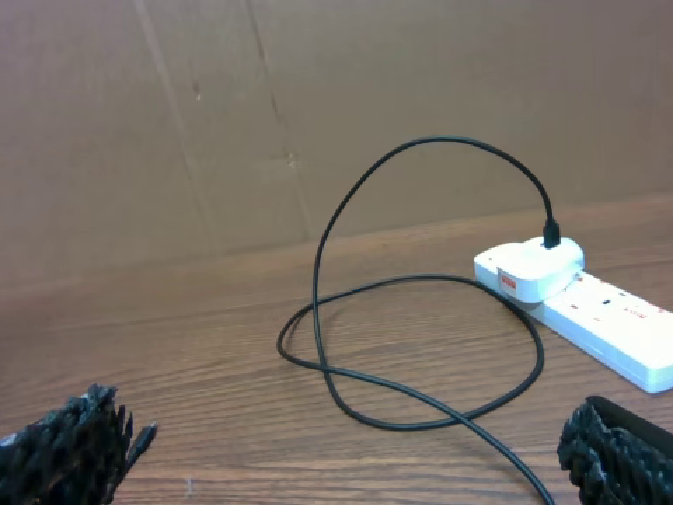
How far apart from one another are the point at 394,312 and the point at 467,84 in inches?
11.46

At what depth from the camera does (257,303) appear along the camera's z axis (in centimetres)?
52.8

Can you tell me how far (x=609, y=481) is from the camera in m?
0.082

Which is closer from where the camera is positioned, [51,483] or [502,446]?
[51,483]

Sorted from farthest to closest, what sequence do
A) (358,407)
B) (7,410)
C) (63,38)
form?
1. (63,38)
2. (7,410)
3. (358,407)

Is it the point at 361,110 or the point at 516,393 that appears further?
the point at 361,110

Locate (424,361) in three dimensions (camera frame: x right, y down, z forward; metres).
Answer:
(0.073, 0.091, 0.377)

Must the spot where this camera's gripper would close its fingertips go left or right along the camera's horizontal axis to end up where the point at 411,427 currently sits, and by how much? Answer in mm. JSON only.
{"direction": "right", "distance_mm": 49}

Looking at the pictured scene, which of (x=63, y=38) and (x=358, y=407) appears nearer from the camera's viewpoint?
(x=358, y=407)

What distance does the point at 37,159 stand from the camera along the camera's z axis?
0.669m

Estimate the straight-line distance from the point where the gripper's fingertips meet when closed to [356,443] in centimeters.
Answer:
24.4

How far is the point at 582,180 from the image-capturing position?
1.857ft

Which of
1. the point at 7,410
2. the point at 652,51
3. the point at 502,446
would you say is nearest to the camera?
the point at 502,446

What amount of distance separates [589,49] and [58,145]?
70.1 centimetres

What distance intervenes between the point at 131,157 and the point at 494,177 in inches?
19.58

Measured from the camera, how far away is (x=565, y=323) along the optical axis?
13.67 inches

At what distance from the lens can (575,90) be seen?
0.521 meters

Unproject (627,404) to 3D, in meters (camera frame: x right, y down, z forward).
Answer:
(0.193, 0.101, 0.292)

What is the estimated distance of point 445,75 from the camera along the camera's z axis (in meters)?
0.535

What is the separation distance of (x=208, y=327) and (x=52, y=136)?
0.383 m

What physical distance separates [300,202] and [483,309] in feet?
1.027

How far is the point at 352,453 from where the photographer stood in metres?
0.311

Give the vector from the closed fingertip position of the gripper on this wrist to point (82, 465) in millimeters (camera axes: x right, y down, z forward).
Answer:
(-48, 3, -14)

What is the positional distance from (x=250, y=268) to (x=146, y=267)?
0.197m

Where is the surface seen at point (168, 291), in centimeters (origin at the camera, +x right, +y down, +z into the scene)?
(-22.2, 5.1, 61.5)

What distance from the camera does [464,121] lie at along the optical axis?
1.824ft

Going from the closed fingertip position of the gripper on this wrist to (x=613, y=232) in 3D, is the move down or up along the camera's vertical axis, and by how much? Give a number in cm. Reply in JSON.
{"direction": "up", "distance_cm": 5.7}
